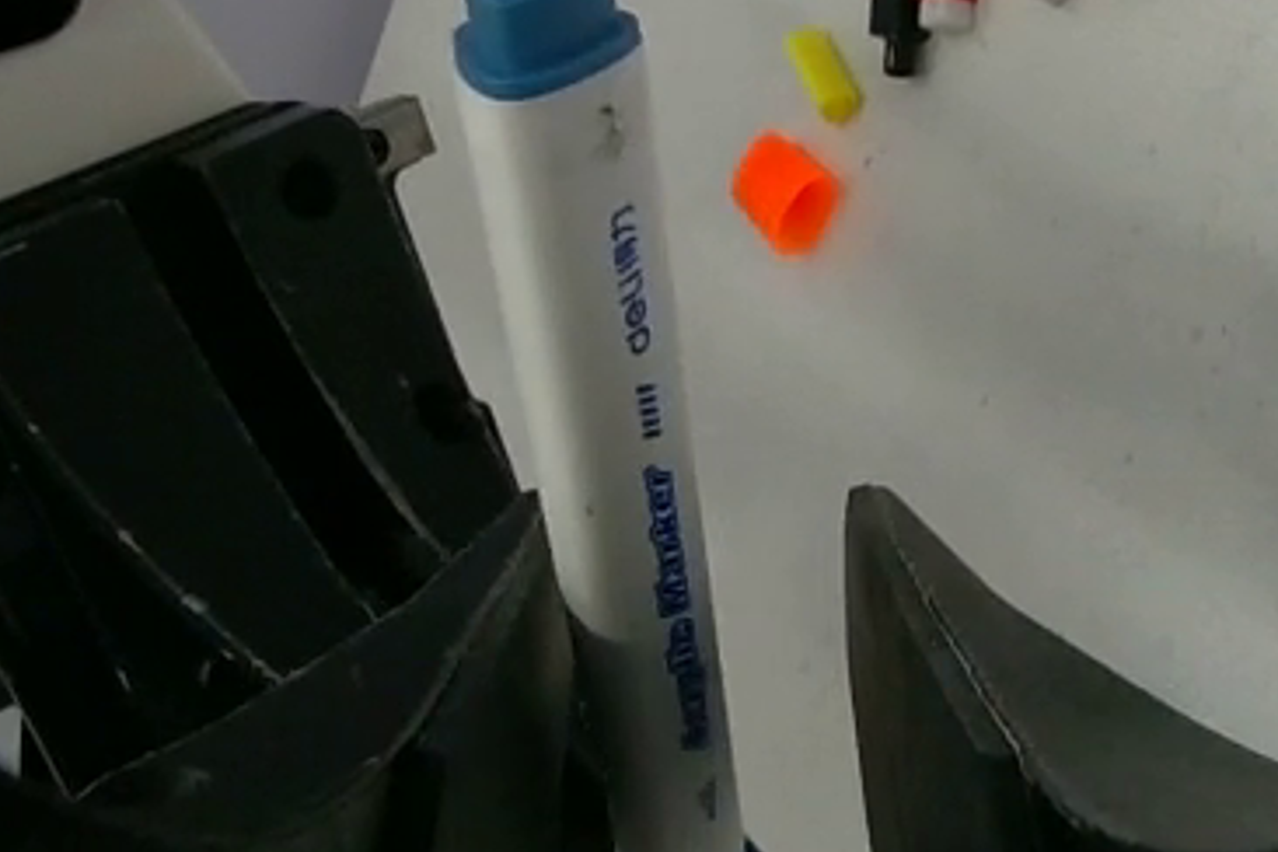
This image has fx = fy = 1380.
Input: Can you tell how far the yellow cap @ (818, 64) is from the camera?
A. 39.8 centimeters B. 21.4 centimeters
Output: A
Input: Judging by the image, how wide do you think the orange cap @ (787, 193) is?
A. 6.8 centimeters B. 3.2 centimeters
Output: B
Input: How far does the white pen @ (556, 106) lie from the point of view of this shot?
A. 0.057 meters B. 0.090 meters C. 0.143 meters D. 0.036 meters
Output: B
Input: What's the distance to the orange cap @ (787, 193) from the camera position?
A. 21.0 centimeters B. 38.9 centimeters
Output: B
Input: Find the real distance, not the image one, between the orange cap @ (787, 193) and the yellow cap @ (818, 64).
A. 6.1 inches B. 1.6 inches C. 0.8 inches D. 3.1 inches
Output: B
